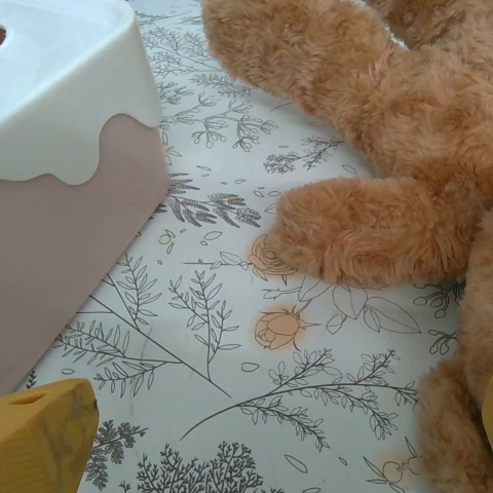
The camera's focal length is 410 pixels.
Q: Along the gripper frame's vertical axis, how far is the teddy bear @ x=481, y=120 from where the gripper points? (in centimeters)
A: Move the gripper 5.0 cm up.
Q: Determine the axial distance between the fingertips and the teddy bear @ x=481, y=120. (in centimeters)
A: Something like 8.9 cm.
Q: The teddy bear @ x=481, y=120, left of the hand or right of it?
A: Right, I think.
